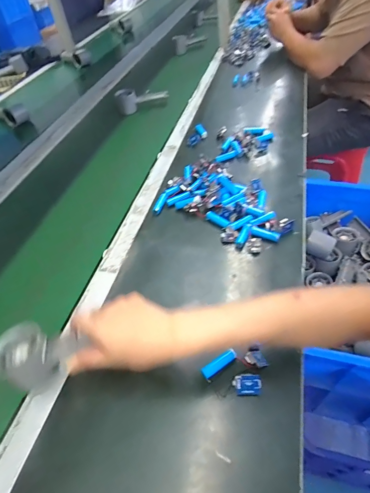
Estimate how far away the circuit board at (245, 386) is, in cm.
38.3
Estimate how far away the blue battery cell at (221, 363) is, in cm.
40.5
